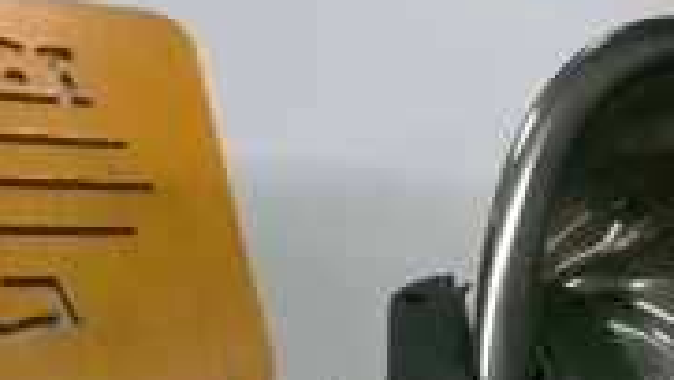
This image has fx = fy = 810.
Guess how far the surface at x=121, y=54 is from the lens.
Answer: 26.3 cm
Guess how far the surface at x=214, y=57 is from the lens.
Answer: 28.3 cm
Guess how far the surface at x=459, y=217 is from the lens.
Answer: 28.0 cm
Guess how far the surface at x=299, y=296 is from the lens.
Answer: 23.3 cm
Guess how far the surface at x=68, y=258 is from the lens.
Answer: 21.0 cm
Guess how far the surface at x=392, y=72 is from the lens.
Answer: 31.8 cm
